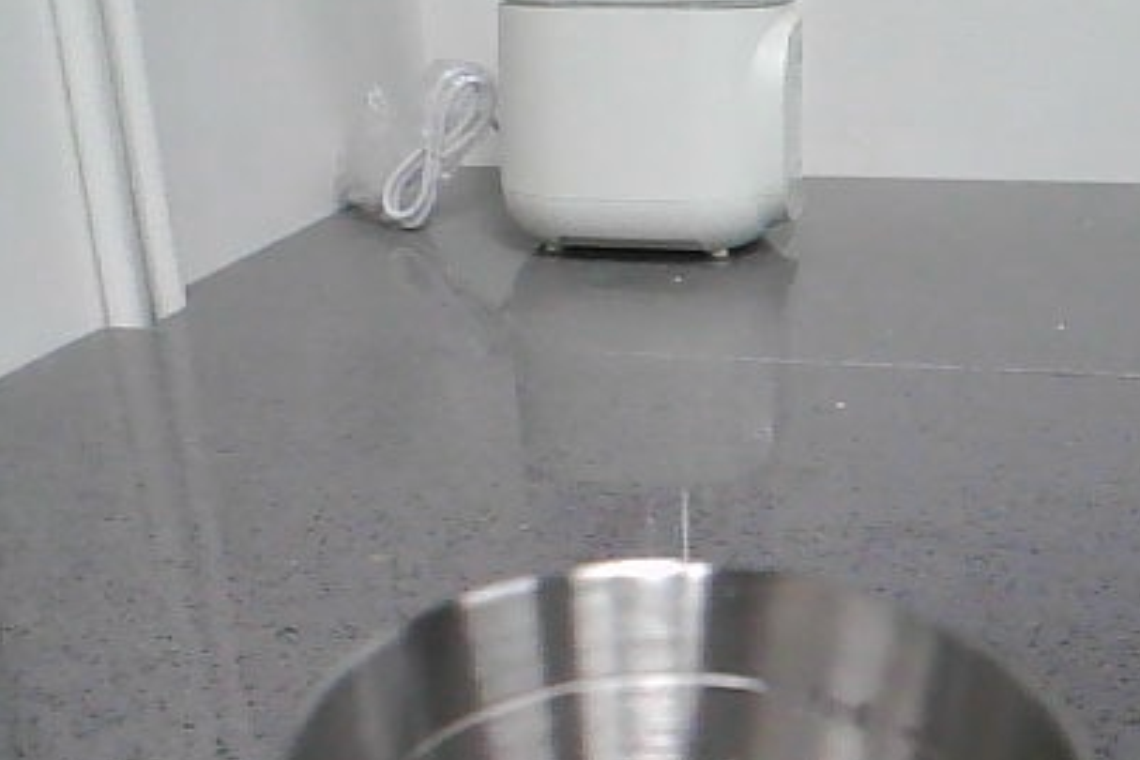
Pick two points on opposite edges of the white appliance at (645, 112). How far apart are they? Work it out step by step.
Physical size ≈ 20.9 cm
Opposite edges: (496, 112), (798, 112)
Apparent size = 798 − 496 = 302 px
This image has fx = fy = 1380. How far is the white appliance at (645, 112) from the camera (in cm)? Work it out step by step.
Depth = focal length × physical size ÷ apparent size = 1380 × 20.9 ÷ 302 = 95.5 cm
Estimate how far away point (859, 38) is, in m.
1.200
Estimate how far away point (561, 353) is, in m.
0.768
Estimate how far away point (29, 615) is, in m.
0.486
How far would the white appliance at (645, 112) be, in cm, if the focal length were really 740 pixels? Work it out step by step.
Depth = focal length × physical size ÷ apparent size = 740 × 20.9 ÷ 302 = 51.2 cm
